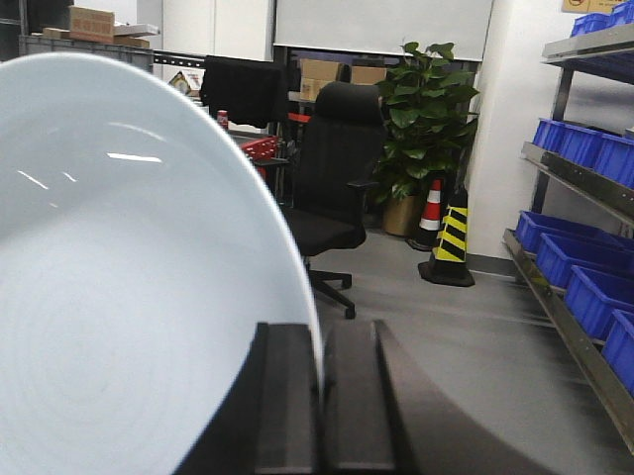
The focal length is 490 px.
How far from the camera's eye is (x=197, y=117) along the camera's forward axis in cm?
13.7

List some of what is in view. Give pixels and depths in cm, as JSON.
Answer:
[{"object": "plate", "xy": [120, 298], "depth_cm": 15.6}, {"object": "shelf", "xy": [570, 341], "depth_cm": 180.6}]

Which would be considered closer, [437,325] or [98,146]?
[98,146]

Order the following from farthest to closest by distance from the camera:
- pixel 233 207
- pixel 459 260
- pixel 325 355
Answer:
pixel 459 260
pixel 233 207
pixel 325 355

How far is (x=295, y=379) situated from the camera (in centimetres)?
9.1

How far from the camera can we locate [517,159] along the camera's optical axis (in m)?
2.873

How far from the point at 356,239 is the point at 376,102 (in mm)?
668

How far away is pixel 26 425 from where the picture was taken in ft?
0.496

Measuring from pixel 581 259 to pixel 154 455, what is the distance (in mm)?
2419

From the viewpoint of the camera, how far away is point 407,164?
3237 millimetres

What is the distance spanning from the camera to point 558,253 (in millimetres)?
2145

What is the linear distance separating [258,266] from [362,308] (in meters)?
2.444

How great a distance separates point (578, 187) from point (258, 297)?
6.880 feet

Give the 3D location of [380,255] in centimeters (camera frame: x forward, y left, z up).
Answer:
(322.2, -42.1, -23.0)

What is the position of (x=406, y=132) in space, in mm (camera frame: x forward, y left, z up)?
(3223, -589, 580)

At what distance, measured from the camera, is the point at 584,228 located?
262.4cm

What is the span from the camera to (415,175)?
317.4 centimetres

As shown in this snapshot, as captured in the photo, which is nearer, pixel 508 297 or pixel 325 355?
pixel 325 355
